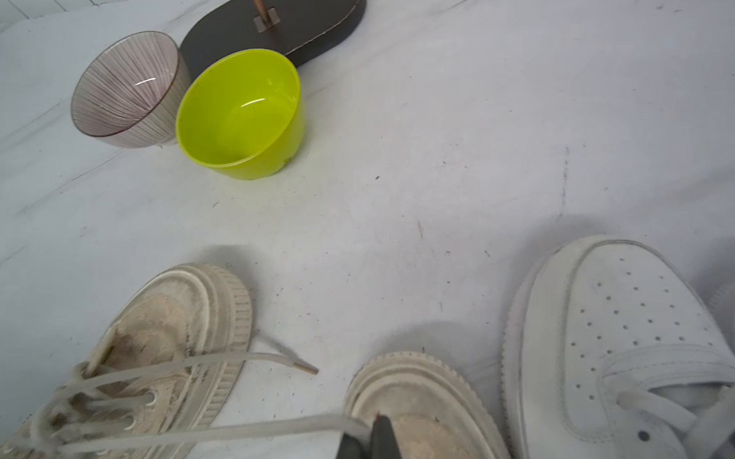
| point (676, 237) distance from viewpoint (meters) | 0.22 |
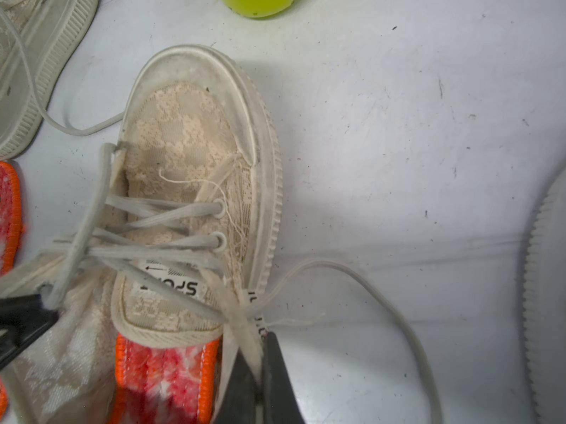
| point (374, 291) distance from viewpoint (meters) | 0.16 |
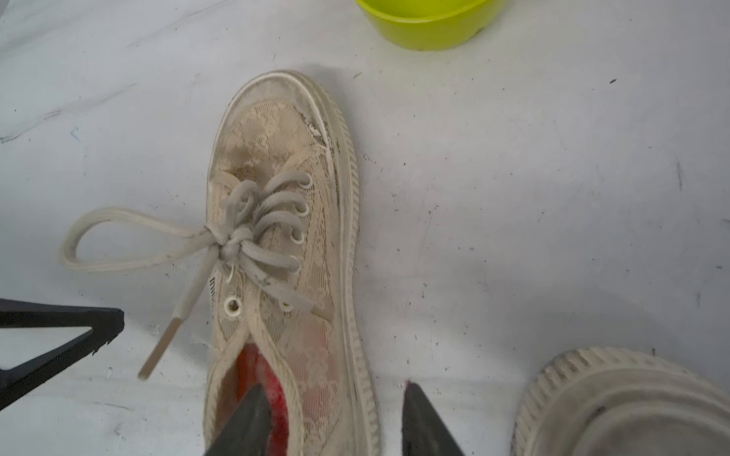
| point (253, 201) distance from viewpoint (meters) | 0.19 |
